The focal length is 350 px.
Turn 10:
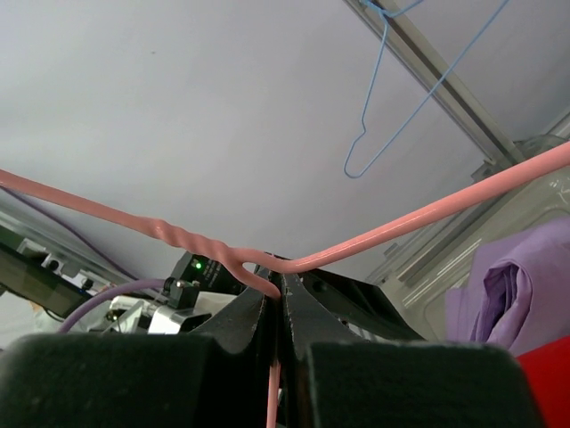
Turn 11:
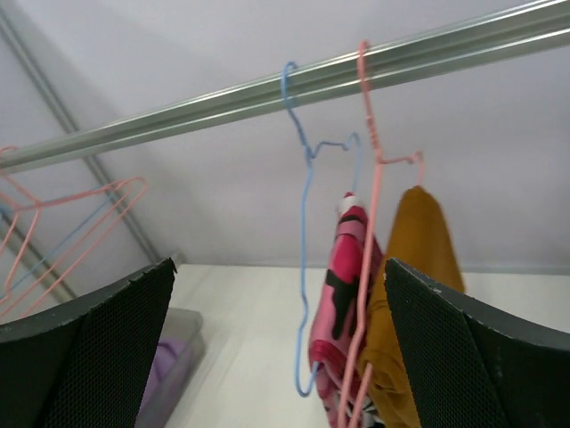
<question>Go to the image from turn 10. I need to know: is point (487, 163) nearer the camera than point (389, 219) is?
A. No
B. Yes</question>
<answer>B</answer>
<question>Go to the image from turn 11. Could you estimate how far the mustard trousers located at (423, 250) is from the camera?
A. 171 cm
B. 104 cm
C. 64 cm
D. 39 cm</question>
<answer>D</answer>
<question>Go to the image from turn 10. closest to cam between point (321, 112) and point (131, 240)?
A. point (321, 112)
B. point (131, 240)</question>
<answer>A</answer>
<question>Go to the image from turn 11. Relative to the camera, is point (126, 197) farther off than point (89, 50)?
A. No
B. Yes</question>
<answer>B</answer>
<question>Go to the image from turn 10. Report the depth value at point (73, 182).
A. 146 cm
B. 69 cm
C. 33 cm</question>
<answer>B</answer>
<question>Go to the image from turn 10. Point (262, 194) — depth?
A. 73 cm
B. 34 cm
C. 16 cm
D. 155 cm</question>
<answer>A</answer>
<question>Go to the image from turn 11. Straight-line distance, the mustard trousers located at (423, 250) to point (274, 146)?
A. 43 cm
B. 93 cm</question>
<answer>A</answer>
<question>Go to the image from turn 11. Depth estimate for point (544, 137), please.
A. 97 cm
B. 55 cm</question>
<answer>B</answer>
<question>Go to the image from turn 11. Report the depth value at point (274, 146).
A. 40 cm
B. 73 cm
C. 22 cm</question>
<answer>B</answer>
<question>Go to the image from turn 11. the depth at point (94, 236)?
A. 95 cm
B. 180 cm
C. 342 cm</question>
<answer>A</answer>
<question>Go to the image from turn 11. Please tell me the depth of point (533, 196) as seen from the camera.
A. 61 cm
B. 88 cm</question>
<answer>A</answer>
